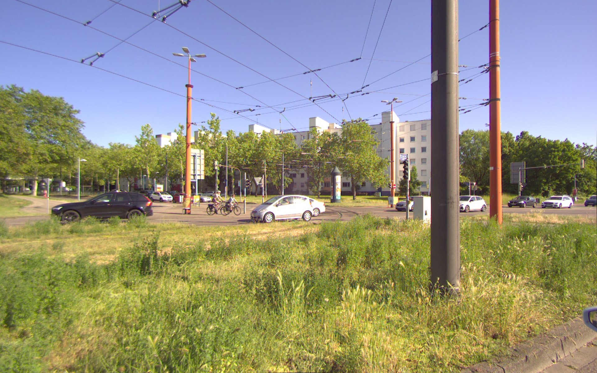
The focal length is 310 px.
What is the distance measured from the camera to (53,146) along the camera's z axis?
184ft

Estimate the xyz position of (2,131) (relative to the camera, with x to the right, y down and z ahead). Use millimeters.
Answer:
(-30661, -5665, 31422)

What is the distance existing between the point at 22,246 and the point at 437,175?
9.69m

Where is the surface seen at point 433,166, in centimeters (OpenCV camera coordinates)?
(155, -25, 359)

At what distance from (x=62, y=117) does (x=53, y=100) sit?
3.24 m

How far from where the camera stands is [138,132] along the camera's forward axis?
59.2 m

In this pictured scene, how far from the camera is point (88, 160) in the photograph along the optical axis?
234 ft

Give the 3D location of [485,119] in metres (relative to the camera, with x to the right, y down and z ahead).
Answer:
(7.80, -2.81, 12.91)

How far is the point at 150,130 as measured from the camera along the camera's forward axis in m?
60.4

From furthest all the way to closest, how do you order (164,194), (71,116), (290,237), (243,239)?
(71,116) > (164,194) > (290,237) > (243,239)

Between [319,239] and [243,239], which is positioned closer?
[243,239]

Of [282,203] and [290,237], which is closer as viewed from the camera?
[290,237]

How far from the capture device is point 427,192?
368cm

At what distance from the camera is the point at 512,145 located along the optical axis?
6949 centimetres

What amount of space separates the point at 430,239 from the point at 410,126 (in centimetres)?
8053

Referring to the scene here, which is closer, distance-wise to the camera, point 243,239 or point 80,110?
point 243,239

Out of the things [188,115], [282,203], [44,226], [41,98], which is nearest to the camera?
[44,226]

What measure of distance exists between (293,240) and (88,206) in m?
13.2

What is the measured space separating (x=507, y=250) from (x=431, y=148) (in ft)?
8.88

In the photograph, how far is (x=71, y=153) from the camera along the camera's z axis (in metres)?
57.9

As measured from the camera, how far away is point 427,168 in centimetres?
366

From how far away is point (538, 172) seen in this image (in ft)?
204

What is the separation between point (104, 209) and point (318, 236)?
42.7ft
